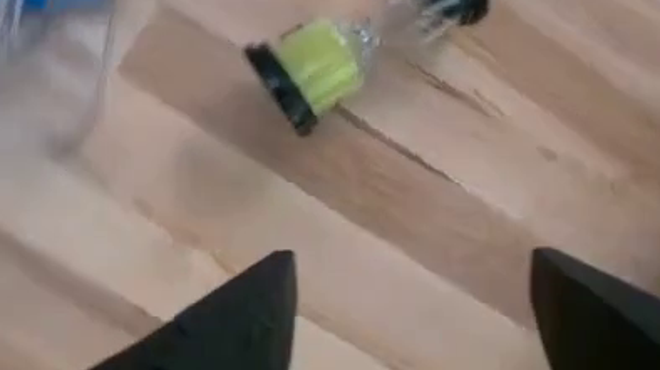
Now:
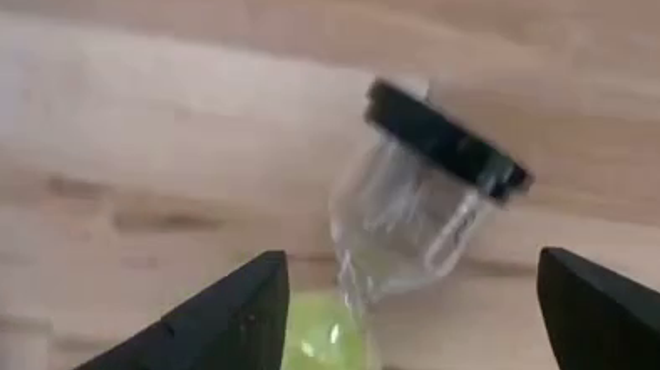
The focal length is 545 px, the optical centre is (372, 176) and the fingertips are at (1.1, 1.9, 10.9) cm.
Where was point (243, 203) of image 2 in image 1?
out of view
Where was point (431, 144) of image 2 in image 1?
out of view
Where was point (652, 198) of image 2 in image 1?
[536, 82]
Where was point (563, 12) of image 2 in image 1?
out of view
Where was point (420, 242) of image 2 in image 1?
[418, 9]
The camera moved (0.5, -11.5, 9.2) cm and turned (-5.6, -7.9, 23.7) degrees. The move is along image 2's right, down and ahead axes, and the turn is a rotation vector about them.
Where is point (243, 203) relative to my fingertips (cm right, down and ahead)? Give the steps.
In image 1: out of view, so can't triangulate
Depth ≈ 16.1 cm
Right of the camera = (x − centre x) × depth ÷ focal length = (243 − 372) × 16.1 ÷ 545 = -3.8 cm
Down from the camera = (y − centre y) × depth ÷ focal length = (203 − 176) × 16.1 ÷ 545 = 0.8 cm
From the fingertips = (right, down, depth) − fingertips = (-3.8, 0.8, 16.1) − (1.1, 1.9, 10.9) = (-4.9, -1.1, 5.2) cm
Between the fingers? no
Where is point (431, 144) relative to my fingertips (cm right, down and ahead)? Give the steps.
In image 1: out of view, so can't triangulate
Depth ≈ 11.5 cm
Right of the camera = (x − centre x) × depth ÷ focal length = (431 − 372) × 11.5 ÷ 545 = 1.2 cm
Down from the camera = (y − centre y) × depth ÷ focal length = (144 − 176) × 11.5 ÷ 545 = -0.7 cm
From the fingertips = (right, down, depth) − fingertips = (1.2, -0.7, 11.5) − (1.1, 1.9, 10.9) = (0.1, -2.6, 0.6) cm
Between the fingers? no
